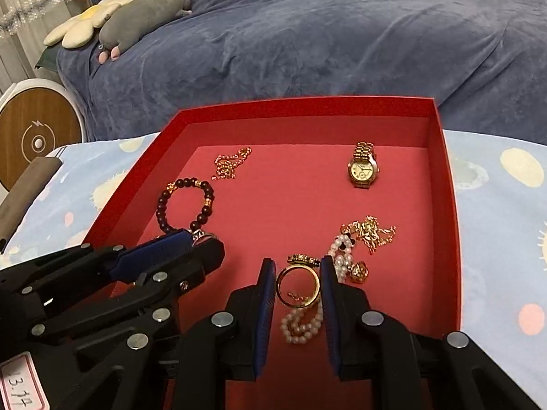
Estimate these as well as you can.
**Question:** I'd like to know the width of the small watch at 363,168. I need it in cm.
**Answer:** 2.1 centimeters

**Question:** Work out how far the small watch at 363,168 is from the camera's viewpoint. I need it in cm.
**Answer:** 20.4 centimeters

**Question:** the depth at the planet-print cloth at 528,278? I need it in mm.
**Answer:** 131 millimeters

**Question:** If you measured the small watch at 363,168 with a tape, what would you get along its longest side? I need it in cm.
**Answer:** 3.2 centimeters

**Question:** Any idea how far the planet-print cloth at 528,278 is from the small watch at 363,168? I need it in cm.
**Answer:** 14.5 centimeters

